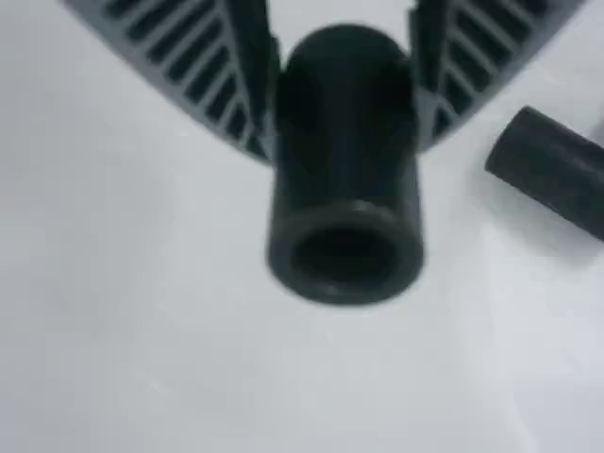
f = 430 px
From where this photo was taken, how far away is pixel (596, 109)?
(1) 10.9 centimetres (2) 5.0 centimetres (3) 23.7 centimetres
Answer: 3
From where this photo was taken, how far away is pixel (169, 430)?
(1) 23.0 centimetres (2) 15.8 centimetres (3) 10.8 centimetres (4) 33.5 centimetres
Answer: 1
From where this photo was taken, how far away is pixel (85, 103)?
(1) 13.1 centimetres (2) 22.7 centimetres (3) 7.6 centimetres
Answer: 2
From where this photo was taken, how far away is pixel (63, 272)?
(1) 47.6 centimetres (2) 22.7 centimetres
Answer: 2
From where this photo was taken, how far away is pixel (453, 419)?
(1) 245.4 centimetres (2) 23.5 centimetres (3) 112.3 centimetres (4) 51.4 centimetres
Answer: 2
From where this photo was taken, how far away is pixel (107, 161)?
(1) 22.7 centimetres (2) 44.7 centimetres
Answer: 1
